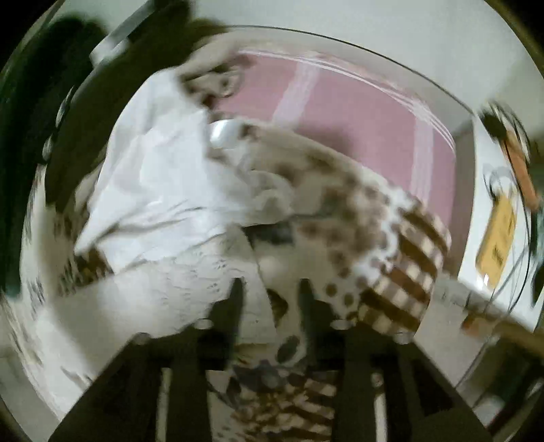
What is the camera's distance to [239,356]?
0.357 feet

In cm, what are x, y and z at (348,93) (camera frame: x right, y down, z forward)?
(5.6, -9.7, 11.4)

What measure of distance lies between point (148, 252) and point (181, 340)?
7.5cm

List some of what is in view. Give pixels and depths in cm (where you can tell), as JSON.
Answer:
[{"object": "white cloth", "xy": [153, 163]}, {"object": "pink sheet", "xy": [340, 112], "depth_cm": 11.4}, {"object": "yellow tag", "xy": [496, 238]}]

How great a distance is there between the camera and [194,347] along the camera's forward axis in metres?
0.07

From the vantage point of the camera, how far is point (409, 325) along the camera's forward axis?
94 mm

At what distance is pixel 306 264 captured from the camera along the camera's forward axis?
10.9 centimetres

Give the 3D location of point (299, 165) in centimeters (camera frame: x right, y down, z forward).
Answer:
(1.8, -3.8, 11.4)

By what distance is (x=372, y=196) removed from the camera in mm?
106

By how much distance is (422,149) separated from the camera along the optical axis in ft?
0.34

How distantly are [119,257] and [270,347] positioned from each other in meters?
0.12

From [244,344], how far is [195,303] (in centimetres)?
3.8

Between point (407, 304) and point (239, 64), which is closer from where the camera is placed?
point (407, 304)

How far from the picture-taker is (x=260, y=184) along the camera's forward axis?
11.3 centimetres

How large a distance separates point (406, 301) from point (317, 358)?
0.07m

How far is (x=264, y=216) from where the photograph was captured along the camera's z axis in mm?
114
